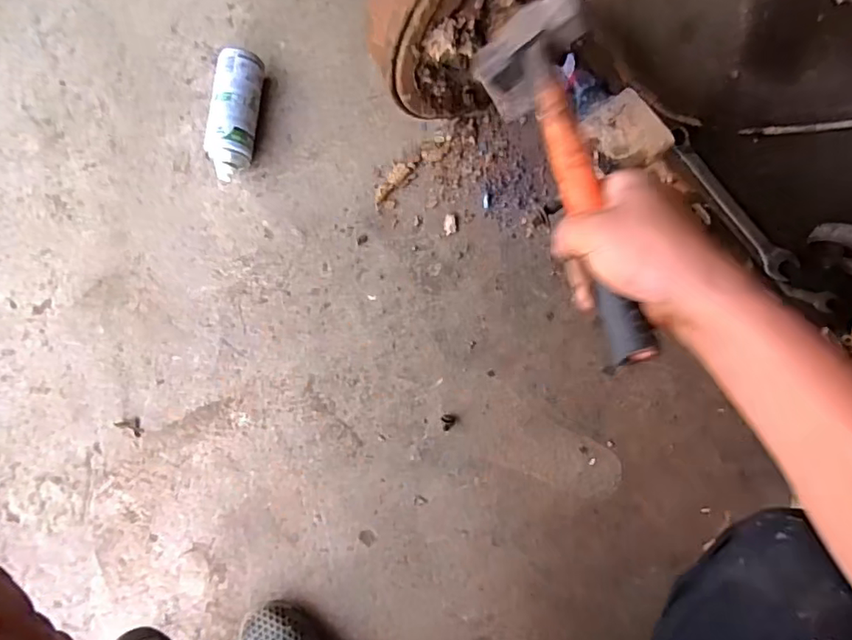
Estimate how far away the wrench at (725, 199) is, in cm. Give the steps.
Opposite edges: (673, 147), (789, 281)
Real span across the view ≈ 24.3 cm
Span in pixels = sqrt((789 - 673)^2 + (281 - 147)^2) = 177 px
Focal length ≈ 550 px
Distance from the camera = focal length * real span / span in pixels = 550 * 24.3 / 177 = 75.5 cm
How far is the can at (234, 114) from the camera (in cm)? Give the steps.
Opposite edges: (242, 49), (223, 182)
Real span across the view ≈ 20.0 cm
Span in pixels = sqrt((242 - 223)^2 + (182 - 49)^2) = 134 px
Distance from the camera = focal length * real span / span in pixels = 550 * 20.0 / 134 = 82.1 cm
